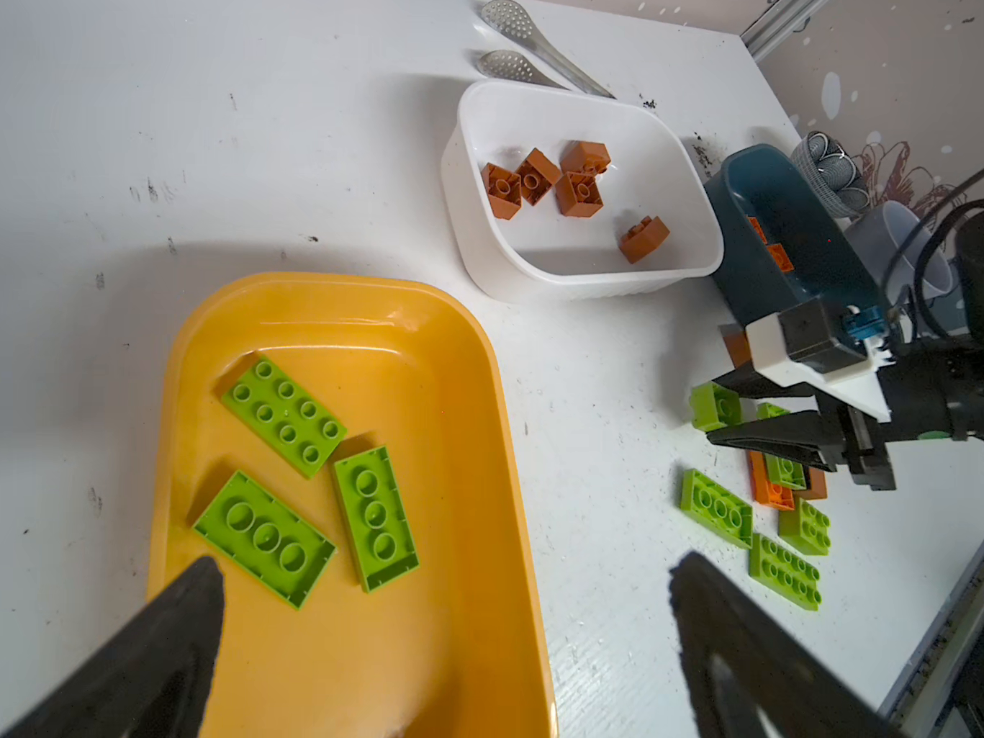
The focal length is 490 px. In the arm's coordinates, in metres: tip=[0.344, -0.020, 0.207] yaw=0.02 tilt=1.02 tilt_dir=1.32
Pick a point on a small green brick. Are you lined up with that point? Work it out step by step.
Small green brick: at (256, 531)
Spot straight below the gripper: (296, 580)
Error right in the picture ≈ -0.022 m
Error up in the picture ≈ 0.019 m
Picture right, in the arm's axes = (cos(yaw), sin(yaw)) = (cos(0.02), sin(0.02)) = (1.000, 0.020)
Picture up, in the arm's axes = (-sin(yaw), cos(yaw)) = (-0.020, 1.000)
Move = error right · picture right + error up · picture up = -0.022 · (1.000, 0.020) + 0.019 · (-0.020, 1.000) = (-0.022, 0.019) m
Goal = tip + move = (0.344, -0.020) + (-0.022, 0.019) = (0.322, -0.001) m
Length of the move = √((-0.022)² + 0.019²) = 0.029 m
Lined up (within 0.02 m)? 0.029 ≥ 0.02, so no
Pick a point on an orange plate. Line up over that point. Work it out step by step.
Orange plate: at (419, 657)
Spot straight below the gripper: (296, 580)
Error right in the picture ≈ 0.070 m
Error up in the picture ≈ -0.034 m
Picture right, in the arm's axes = (cos(yaw), sin(yaw)) = (cos(0.02), sin(0.02)) = (1.000, 0.020)
Picture up, in the arm's axes = (-sin(yaw), cos(yaw)) = (-0.020, 1.000)
Move = error right · picture right + error up · picture up = 0.070 · (1.000, 0.020) + (-0.034) · (-0.020, 1.000) = (0.071, -0.033) m
Goal = tip + move = (0.344, -0.020) + (0.071, -0.033) = (0.415, -0.053) m
Length of the move = √(0.071² + (-0.033)²) = 0.078 m
Lined up already (within 0.02 m)? 0.078 ≥ 0.02, so no
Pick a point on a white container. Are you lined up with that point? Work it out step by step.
White container: at (525, 267)
Spot straight below the gripper: (296, 580)
Error right in the picture ≈ 0.113 m
Error up in the picture ≈ 0.165 m
Picture right, in the arm's axes = (cos(yaw), sin(yaw)) = (cos(0.02), sin(0.02)) = (1.000, 0.020)
Picture up, in the arm's axes = (-sin(yaw), cos(yaw)) = (-0.020, 1.000)
Move = error right · picture right + error up · picture up = 0.113 · (1.000, 0.020) + 0.165 · (-0.020, 1.000) = (0.110, 0.167) m
Goal = tip + move = (0.344, -0.020) + (0.110, 0.167) = (0.454, 0.147) m
Length of the move = √(0.110² + 0.167²) = 0.200 m
Lined up (within 0.02 m)? 0.200 ≥ 0.02, so no
